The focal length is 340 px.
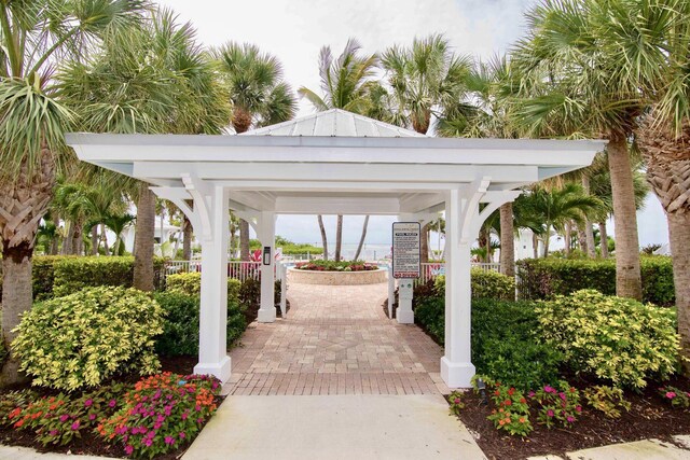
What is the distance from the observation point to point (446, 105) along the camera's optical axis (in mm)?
10062

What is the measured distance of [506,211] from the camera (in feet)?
28.4

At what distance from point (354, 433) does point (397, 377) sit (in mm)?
1507

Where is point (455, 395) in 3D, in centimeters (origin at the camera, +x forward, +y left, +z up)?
(376, -123, -186)

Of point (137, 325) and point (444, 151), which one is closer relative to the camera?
point (444, 151)

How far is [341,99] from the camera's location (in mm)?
13242

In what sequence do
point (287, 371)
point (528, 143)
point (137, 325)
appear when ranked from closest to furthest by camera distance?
point (528, 143) → point (137, 325) → point (287, 371)

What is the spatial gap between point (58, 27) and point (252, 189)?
322cm

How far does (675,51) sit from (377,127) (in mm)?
3651

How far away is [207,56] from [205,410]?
5984 mm

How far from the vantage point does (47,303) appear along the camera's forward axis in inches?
161

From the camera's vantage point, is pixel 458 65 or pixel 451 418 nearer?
pixel 451 418

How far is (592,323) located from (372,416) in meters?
2.84

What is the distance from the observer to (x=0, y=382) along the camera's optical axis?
4.13 metres

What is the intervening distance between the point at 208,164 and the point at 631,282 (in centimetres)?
664

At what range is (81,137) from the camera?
128 inches

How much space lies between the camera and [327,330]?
7.20 meters

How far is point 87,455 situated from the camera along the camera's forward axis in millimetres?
2871

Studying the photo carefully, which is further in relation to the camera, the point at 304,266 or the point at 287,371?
the point at 304,266

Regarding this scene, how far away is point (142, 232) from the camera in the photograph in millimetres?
6164

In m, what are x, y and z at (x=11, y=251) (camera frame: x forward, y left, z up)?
(4.23, 4.20, -0.27)

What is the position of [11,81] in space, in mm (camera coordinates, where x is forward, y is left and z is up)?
(3689, 3663, 1633)

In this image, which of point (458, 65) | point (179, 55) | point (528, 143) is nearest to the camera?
point (528, 143)
